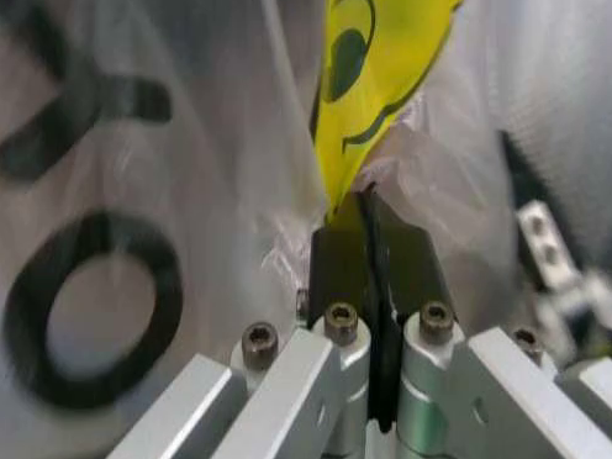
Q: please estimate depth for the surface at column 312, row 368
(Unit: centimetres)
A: 7
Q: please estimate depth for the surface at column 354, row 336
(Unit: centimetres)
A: 9
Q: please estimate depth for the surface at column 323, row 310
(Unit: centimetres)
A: 9
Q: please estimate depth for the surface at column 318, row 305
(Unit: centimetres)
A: 10
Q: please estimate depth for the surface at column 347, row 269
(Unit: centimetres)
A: 11
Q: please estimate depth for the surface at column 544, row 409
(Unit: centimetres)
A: 6
